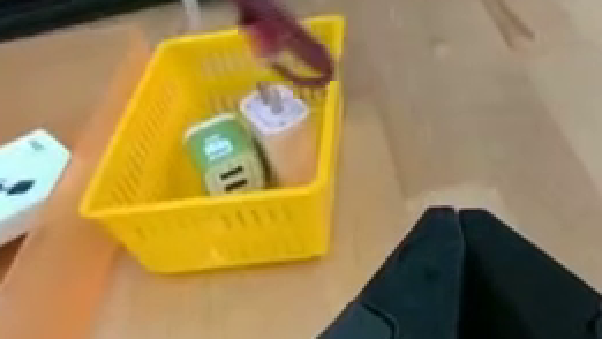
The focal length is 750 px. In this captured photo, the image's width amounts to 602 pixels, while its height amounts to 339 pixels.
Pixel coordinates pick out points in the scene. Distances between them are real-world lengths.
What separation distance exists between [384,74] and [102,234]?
19.8cm

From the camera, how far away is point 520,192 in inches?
14.31

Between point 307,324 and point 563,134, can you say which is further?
point 563,134

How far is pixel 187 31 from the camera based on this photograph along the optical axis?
584mm

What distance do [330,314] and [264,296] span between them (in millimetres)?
36

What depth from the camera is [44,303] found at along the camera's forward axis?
1.088 feet

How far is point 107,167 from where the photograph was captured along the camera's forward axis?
364mm

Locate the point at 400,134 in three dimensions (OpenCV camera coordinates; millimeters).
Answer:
(57, -20, 423)

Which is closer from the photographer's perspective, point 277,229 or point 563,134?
point 277,229

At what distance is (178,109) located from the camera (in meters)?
0.45

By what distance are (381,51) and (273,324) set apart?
0.731 ft

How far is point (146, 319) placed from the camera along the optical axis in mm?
361

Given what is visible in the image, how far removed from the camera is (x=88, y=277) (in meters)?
0.37

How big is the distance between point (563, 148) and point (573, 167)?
0.048ft

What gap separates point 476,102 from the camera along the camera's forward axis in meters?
0.43

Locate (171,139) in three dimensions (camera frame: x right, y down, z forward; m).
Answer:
(-0.071, -0.018, 0.435)

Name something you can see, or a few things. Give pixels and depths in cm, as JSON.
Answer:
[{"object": "green block", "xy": [224, 155], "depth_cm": 38.9}]
